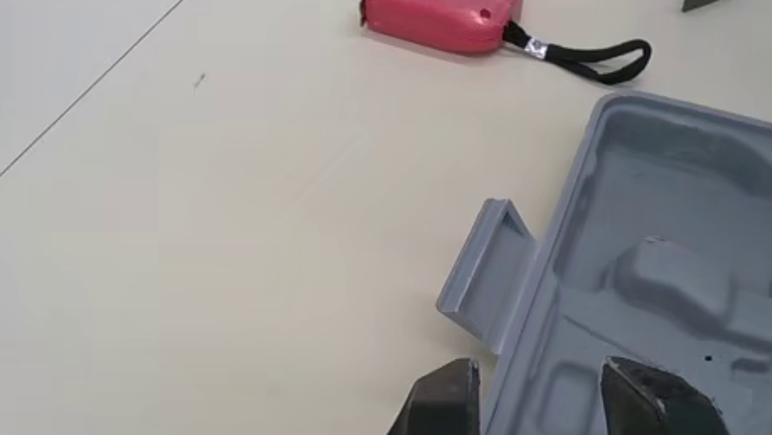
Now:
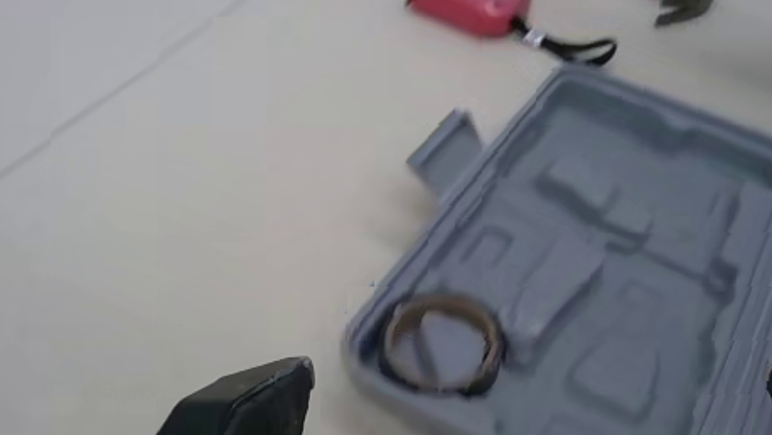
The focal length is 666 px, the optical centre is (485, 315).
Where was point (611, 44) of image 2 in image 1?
[641, 48]
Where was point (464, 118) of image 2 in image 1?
[505, 212]
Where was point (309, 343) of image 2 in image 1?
out of view
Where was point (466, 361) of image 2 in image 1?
out of view
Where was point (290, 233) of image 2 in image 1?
[269, 425]
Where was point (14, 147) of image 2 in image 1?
out of view
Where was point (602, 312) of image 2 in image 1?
out of view
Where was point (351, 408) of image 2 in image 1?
out of view
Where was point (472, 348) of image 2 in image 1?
out of view
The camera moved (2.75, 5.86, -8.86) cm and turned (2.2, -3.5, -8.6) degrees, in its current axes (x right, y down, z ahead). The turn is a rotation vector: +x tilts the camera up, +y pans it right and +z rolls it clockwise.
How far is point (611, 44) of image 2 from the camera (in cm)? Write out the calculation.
In image 1: (641, 48)
Lens distortion: small
With the camera's turn undone = (641, 48) rotated by (-2.2, 3.5, 8.6) degrees = (719, 102)
Shift in x = 719 - 611 = 108 px
Pixels from centre = 719 - 485 = 234 px
Depth = (focal length · move right - pixels from centre · move ahead) / shift = (666 · 2.75 - 234 · (-8.86)) / 108 = (1831.5 - (-2073.24)) / 108 = 3904.74 / 108 = 36.2 cm
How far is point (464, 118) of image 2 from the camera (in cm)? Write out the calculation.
In image 1: (505, 212)
Lens distortion: small
With the camera's turn undone = (505, 212) rotated by (-2.2, 3.5, 8.6) degrees = (559, 245)
Shift in y = 245 - 118 = 127 px
Pixels from centre = 245 - 315 = -70 px
Depth = (focal length · move down - pixels from centre · move ahead) / shift = (666 · 5.86 - (-70) · (-8.86)) / 127 = (3902.76 - 620.2) / 127 = 3282.56 / 127 = 25.8 cm
